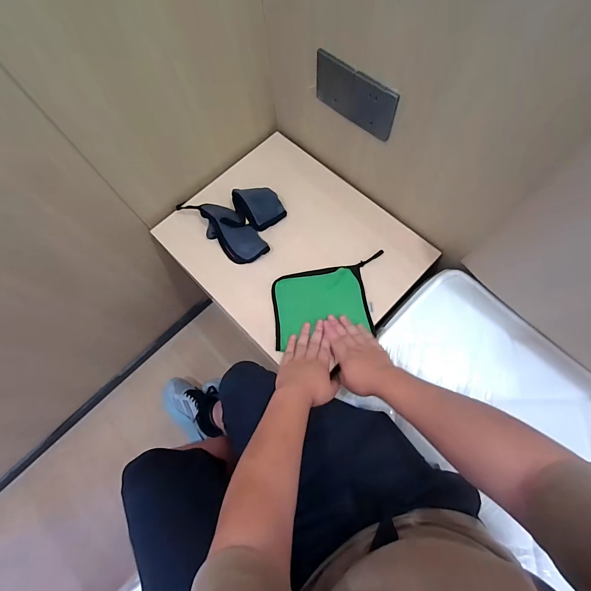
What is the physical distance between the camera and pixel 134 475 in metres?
0.52

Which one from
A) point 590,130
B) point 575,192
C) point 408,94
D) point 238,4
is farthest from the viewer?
point 238,4

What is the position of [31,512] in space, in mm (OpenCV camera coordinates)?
(-787, 645, 933)

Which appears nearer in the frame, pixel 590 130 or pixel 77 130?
pixel 590 130

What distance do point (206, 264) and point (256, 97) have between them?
0.38 meters

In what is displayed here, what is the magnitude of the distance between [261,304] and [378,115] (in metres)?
0.39

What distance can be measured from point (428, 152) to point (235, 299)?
43.1cm

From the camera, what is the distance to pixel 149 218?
2.291ft

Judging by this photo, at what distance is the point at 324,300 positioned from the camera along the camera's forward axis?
62.3cm

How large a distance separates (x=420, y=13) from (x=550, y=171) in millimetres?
261

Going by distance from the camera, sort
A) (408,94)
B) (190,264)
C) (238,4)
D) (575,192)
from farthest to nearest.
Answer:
1. (190,264)
2. (238,4)
3. (408,94)
4. (575,192)

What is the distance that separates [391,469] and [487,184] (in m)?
0.45

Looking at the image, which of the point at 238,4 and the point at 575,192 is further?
the point at 238,4

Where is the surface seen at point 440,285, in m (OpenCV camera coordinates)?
(0.287, -0.019, 0.620)

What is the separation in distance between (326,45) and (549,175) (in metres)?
0.39

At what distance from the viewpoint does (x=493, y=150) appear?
44.2 centimetres

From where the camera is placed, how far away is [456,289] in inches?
24.14

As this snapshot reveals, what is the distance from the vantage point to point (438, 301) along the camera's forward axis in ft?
2.00

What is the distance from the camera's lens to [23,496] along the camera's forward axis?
0.95m

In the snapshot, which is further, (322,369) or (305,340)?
(305,340)

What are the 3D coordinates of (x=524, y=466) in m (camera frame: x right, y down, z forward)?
(0.216, 0.162, 0.296)

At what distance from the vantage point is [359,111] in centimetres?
55.3

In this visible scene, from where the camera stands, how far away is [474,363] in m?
0.57
